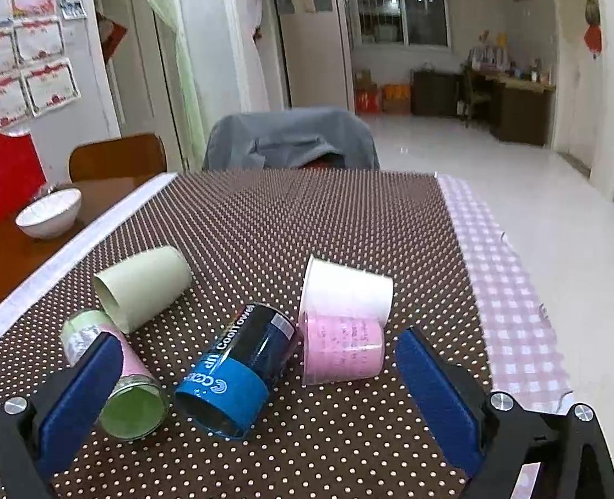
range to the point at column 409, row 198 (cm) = 59
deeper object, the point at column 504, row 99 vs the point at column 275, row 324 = point at column 504, row 99
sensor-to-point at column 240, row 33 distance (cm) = 194
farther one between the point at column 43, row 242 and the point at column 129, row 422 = point at column 43, row 242
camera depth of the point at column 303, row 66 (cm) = 334
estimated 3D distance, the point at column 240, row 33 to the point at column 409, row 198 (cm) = 202
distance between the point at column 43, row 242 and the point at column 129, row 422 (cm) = 53
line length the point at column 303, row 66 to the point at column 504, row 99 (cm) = 223
